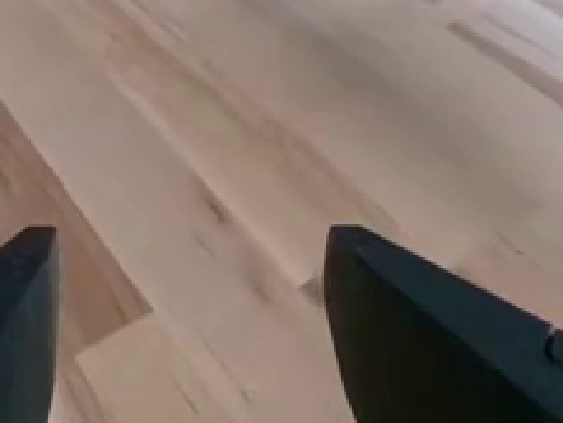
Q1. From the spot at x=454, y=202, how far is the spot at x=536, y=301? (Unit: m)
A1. 0.044

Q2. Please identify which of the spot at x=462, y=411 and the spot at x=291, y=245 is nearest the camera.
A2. spot at x=462, y=411

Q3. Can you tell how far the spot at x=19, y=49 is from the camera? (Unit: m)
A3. 0.346

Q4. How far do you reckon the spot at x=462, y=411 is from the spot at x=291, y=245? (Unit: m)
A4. 0.212

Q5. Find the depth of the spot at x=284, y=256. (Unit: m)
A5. 0.286

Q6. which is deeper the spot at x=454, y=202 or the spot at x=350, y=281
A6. spot at x=454, y=202

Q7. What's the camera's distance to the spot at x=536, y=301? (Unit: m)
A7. 0.281

